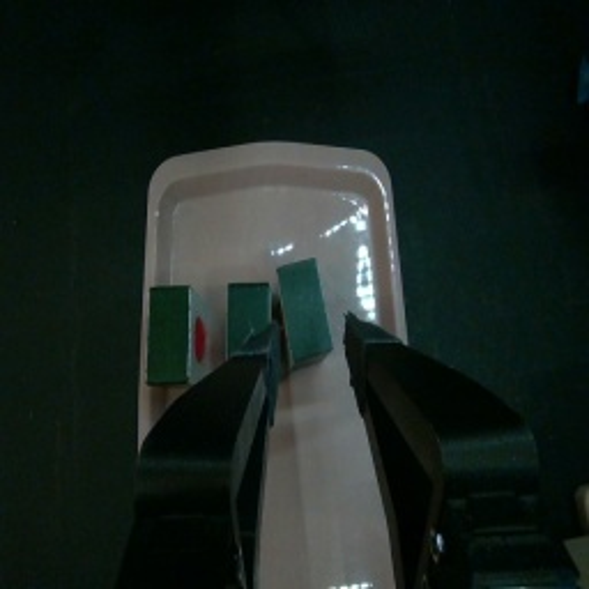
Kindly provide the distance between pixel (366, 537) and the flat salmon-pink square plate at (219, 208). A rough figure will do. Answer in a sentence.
A string stretched from pixel (366, 537) to the flat salmon-pink square plate at (219, 208) would measure 16 centimeters.
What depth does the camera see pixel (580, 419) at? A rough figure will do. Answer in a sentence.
From the viewpoint of this photo, pixel (580, 419) is 20 centimeters away.
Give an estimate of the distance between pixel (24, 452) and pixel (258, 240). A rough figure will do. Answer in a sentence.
Measured in 3D, the distance from pixel (24, 452) to pixel (258, 240) is 15 centimeters.
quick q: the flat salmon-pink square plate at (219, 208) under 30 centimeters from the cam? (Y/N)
Y
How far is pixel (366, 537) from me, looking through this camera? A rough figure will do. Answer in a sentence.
Relative to the camera, pixel (366, 537) sits at a depth of 19 centimeters.
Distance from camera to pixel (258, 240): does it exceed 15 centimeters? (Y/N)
Y
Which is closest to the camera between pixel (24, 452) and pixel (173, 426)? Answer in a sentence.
Of pixel (173, 426) and pixel (24, 452), the one nearer the lens is pixel (173, 426).
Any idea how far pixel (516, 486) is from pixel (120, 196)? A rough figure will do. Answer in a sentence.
Pixel (516, 486) and pixel (120, 196) are 22 centimeters apart.
